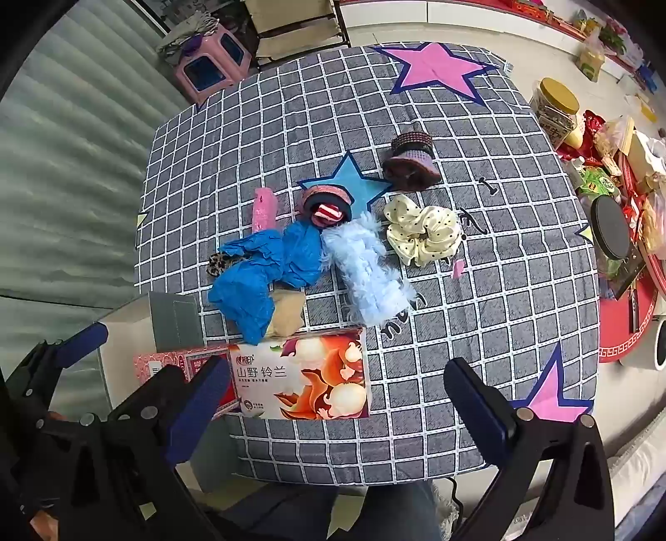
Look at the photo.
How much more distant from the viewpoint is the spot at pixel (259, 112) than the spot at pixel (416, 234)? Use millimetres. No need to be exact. The range offset of the spot at pixel (259, 112) beyond the spot at pixel (416, 234) is 94mm.
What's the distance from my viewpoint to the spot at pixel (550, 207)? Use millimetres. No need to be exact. From where the picture was taken, the spot at pixel (550, 207) is about 262mm away.
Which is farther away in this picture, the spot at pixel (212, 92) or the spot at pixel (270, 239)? Of the spot at pixel (212, 92) and the spot at pixel (270, 239), the one farther from the camera is the spot at pixel (212, 92).
